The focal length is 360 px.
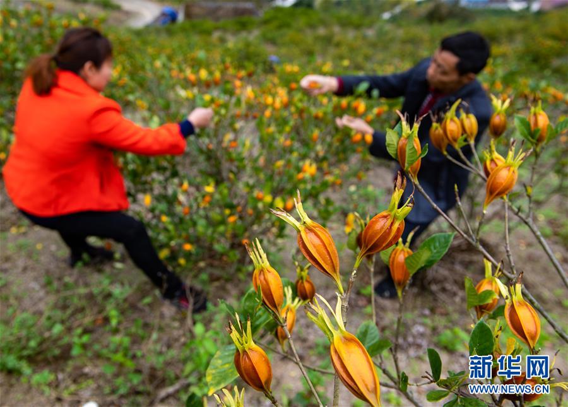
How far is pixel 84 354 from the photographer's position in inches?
81.8

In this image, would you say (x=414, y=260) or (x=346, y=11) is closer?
(x=414, y=260)

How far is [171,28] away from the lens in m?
13.7

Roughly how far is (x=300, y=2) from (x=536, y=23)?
12.5m

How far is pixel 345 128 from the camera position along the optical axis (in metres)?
2.37

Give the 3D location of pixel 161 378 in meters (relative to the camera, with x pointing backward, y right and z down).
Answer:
(-1.95, -0.67, 0.96)

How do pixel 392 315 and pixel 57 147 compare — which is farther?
pixel 392 315

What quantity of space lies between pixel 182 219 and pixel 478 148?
6.82 feet

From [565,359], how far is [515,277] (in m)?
2.19

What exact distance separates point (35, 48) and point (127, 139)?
8.97ft

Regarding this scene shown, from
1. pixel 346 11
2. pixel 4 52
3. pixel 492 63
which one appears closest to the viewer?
pixel 4 52

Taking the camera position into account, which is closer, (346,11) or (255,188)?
(255,188)

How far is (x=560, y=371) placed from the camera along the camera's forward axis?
55 centimetres

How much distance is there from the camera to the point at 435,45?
10.8 metres

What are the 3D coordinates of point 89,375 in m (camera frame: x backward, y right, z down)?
(-1.97, -1.08, 0.95)

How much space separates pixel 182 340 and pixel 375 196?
2.08 metres

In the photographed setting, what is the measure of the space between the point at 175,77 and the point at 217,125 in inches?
39.5

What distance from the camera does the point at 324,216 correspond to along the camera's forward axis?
1.99m

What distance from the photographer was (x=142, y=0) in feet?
86.7

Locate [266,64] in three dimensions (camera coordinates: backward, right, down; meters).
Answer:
(-5.46, -0.27, -2.13)

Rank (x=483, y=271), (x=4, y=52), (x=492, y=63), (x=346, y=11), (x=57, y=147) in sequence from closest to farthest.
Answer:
1. (x=57, y=147)
2. (x=483, y=271)
3. (x=4, y=52)
4. (x=492, y=63)
5. (x=346, y=11)

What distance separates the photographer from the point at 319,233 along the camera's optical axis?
0.54 m

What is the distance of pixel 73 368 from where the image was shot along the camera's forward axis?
6.56ft
